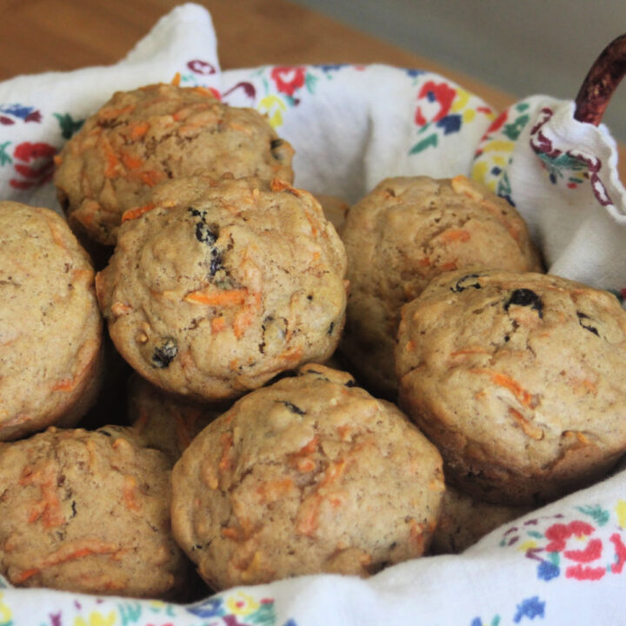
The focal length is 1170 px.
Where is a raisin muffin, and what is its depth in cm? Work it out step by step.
Position in the image: (305, 484)
Edges: (172, 508), (438, 461)
Apparent span = √((438 − 172)² + (508 − 461)²) = 270 px
Real span ≈ 6.9 cm
Distance = focal length × real span ÷ apparent span = 1170 × 6.9 ÷ 270 = 29.9 cm
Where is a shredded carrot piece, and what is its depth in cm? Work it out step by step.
Position in the image: (68, 556)
Edges: (11, 577), (112, 543)
Apparent span = √((112 − 11)² + (577 − 543)²) = 107 px
Real span ≈ 2.8 cm
Distance = focal length × real span ÷ apparent span = 1170 × 2.8 ÷ 107 = 30.6 cm
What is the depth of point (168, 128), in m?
0.367
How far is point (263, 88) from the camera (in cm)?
45.4
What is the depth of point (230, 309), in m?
0.319
